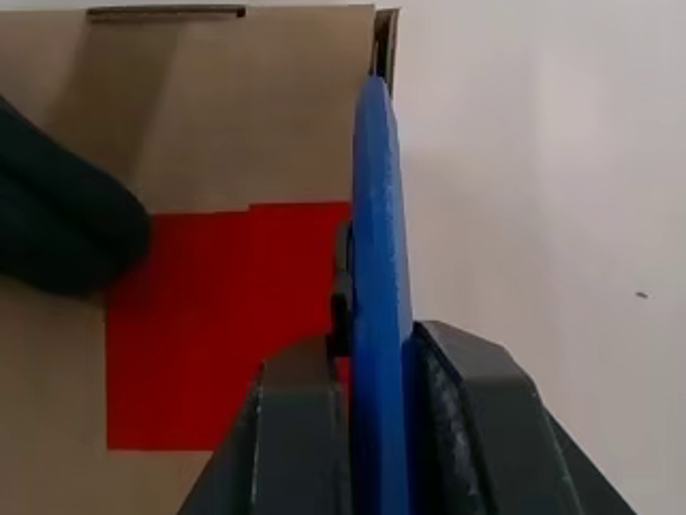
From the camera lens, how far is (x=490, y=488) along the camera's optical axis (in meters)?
0.063

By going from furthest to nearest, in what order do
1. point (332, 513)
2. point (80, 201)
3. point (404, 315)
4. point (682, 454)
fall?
point (682, 454)
point (80, 201)
point (404, 315)
point (332, 513)

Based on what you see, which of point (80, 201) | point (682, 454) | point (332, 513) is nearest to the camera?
point (332, 513)

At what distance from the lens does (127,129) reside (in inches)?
6.46

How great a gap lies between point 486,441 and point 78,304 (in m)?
0.100

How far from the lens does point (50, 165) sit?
14.0 cm

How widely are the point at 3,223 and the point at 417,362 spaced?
8.1 cm

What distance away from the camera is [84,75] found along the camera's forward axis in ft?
0.559

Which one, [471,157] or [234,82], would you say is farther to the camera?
[471,157]

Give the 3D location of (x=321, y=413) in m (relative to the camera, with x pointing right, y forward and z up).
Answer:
(-0.002, 0.071, -0.013)

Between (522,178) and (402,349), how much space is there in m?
0.151

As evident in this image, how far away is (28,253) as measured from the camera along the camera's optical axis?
138mm

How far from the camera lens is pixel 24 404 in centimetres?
14.2

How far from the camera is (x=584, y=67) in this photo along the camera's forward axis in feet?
0.782

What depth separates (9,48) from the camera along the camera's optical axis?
0.175m

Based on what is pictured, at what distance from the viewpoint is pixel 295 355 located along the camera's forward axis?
0.272 ft

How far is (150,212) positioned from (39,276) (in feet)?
0.077

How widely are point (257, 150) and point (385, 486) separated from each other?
100 millimetres

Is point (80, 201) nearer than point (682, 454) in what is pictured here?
Yes

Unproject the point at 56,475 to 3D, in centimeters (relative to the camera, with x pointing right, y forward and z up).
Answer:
(-4.7, 13.6, -3.6)

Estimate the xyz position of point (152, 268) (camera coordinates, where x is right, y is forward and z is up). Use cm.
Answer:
(-3.4, 15.0, -0.2)

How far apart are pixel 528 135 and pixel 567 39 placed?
1.37 inches

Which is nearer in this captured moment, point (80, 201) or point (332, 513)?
point (332, 513)
